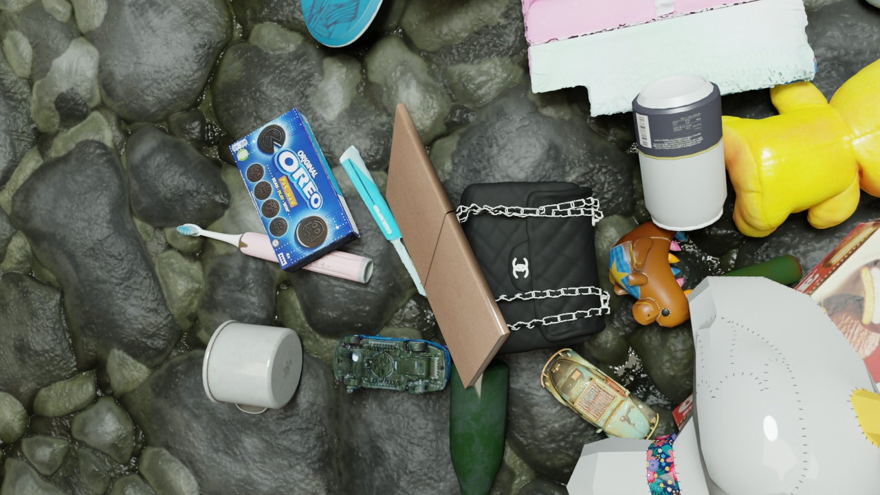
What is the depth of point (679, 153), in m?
0.482
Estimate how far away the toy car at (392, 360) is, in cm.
61.8
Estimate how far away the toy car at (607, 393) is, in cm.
56.9
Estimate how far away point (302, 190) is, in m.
0.623
